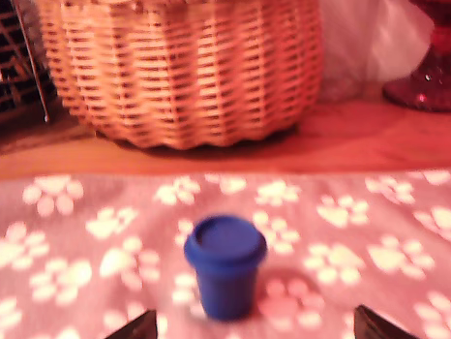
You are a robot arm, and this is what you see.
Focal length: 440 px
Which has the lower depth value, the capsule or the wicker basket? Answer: The capsule is nearer.
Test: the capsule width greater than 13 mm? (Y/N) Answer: Y
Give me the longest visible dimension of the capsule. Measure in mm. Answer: Looks like 48 mm.
